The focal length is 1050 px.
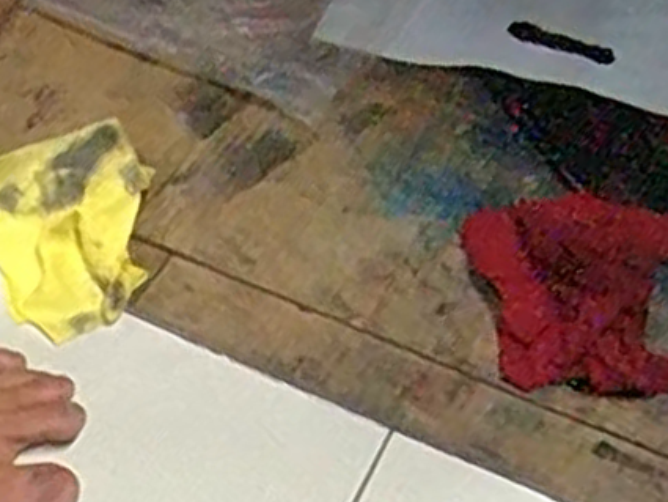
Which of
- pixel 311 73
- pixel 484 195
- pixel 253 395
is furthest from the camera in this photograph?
pixel 311 73

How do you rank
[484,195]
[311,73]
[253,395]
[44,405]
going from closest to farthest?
[44,405] → [253,395] → [484,195] → [311,73]

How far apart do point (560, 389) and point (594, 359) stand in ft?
0.087

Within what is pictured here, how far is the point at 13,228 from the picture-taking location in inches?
23.81

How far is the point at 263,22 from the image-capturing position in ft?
2.459

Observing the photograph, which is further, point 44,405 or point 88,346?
point 88,346

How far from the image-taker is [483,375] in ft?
1.872

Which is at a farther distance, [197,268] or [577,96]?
[577,96]

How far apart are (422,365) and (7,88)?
341 mm

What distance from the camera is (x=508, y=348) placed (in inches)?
22.74

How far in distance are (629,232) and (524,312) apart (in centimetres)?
8.6

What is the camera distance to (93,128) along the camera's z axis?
0.634 meters

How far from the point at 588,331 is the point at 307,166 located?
0.650ft

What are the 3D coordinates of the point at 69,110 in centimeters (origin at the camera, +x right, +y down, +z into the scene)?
(-17.8, -9.4, 69.3)

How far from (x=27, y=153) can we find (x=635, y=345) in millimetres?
370

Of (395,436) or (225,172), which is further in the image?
(225,172)

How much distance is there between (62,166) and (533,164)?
11.69 inches

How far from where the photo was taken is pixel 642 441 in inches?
21.80

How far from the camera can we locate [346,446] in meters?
0.540

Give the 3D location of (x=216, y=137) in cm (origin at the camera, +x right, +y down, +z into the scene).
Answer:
(-7.7, -7.4, 67.9)

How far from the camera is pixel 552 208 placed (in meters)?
0.644

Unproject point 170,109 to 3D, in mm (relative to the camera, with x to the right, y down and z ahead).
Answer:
(-110, -95, 697)

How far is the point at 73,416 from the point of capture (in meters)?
0.508
